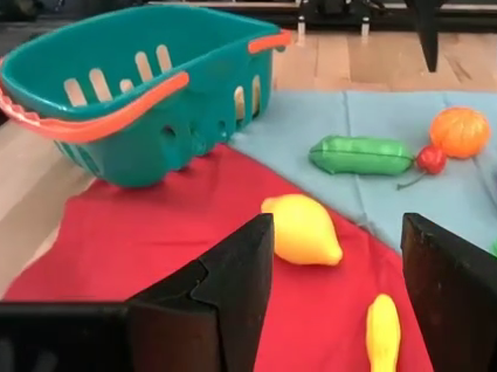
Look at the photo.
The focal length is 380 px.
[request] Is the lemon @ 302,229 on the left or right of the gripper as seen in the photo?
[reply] left
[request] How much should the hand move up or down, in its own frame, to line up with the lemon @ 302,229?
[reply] 2.5 inches down
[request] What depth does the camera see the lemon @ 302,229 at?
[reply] about 9.3 inches
